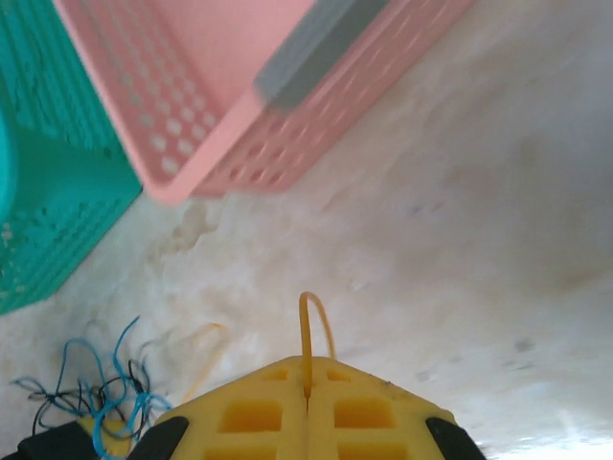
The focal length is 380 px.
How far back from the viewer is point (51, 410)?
1.224 ft

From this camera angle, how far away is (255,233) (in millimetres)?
233

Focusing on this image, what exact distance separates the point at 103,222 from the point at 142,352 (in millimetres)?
106

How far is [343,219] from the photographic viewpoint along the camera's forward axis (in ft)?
0.658

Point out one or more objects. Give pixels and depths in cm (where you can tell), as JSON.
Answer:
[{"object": "thin yellow cable", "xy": [306, 326]}, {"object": "pink basket", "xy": [249, 125], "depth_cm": 12.7}]

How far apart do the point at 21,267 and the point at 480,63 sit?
12.47 inches

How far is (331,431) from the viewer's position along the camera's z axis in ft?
0.199

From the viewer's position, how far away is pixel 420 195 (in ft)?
0.588

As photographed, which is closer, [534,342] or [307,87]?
[307,87]

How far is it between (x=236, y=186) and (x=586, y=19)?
0.159 meters

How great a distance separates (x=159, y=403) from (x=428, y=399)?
206 millimetres

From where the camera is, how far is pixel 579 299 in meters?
0.145

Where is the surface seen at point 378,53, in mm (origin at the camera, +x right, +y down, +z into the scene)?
(30, -75, 155)

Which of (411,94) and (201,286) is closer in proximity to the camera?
(411,94)

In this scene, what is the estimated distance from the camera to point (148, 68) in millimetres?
214

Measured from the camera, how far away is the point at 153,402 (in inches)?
11.25

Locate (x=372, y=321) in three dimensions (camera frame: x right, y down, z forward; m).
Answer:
(0.033, 0.044, 0.192)
